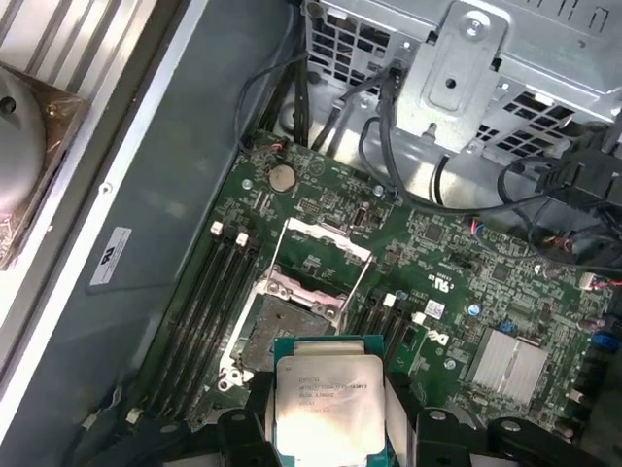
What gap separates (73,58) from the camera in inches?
12.94

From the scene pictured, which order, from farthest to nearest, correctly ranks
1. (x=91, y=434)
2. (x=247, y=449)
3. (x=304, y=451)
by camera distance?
(x=91, y=434), (x=304, y=451), (x=247, y=449)

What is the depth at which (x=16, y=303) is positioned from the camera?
0.476 feet

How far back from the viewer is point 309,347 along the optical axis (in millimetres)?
163

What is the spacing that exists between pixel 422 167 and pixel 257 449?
26.5cm

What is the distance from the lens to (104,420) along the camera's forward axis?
0.267m

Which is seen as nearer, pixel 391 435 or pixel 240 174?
pixel 391 435

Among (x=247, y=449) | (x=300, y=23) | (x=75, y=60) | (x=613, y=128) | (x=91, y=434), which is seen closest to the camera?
(x=247, y=449)

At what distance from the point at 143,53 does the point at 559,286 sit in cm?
31.1

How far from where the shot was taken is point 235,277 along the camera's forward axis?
293 millimetres

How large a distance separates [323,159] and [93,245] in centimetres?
18.9

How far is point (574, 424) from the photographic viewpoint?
0.926ft

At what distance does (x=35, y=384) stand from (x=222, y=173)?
0.577 ft

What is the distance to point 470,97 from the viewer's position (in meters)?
0.217

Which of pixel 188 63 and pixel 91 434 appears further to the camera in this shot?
pixel 91 434

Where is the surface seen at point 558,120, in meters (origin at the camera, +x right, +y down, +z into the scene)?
(0.155, -0.073, 0.237)

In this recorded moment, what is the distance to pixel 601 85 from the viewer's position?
8.54 inches

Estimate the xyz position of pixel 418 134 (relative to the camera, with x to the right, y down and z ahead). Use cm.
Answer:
(6.2, -5.8, 21.6)

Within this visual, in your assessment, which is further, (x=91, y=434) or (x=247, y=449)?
(x=91, y=434)

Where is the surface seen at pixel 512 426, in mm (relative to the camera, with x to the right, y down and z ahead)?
(56, 52, 104)

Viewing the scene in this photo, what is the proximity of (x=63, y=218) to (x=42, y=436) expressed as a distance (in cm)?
13.0

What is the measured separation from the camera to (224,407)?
0.943ft

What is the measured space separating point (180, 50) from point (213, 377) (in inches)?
8.95
